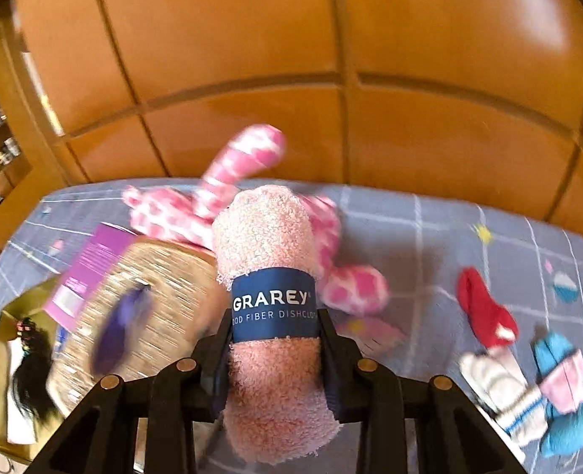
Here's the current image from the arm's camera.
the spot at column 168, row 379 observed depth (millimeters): 65
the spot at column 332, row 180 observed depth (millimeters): 416
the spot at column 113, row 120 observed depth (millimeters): 424
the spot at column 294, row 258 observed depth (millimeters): 105
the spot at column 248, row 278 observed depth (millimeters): 102
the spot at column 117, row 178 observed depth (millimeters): 574
